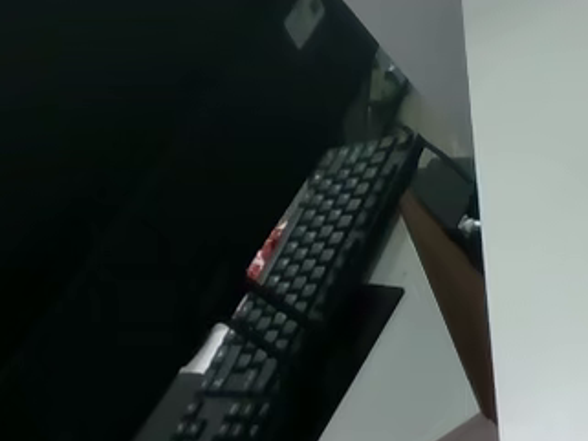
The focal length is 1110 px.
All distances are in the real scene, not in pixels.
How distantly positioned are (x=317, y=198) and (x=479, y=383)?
0.944 ft

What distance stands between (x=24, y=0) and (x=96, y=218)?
0.497 feet

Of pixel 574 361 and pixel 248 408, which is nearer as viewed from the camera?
pixel 574 361

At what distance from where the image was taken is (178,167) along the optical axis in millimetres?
829

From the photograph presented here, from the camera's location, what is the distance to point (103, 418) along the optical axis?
806mm

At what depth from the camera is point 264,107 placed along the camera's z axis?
2.890 feet

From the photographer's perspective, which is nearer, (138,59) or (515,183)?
(515,183)

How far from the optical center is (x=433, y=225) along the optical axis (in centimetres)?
107.4

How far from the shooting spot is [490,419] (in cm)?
74.4

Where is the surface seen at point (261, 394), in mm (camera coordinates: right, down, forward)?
(-25, 136, 876)

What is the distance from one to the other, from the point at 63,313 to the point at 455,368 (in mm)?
274

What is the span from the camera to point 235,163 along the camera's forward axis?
34.07 inches

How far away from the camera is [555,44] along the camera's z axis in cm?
60.3

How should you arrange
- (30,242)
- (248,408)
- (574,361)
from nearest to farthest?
1. (574,361)
2. (30,242)
3. (248,408)

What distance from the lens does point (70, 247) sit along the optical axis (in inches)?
30.44

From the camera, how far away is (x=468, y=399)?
765 mm

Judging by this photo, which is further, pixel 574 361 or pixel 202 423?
pixel 202 423

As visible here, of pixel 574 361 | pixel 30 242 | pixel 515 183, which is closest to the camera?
pixel 574 361

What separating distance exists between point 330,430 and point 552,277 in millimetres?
388

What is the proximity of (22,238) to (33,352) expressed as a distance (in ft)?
0.251

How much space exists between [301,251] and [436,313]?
0.168m

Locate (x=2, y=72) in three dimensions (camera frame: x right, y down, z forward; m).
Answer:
(-0.182, -0.094, 0.730)

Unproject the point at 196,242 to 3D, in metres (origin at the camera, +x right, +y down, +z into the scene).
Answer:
(-0.072, 0.017, 0.847)
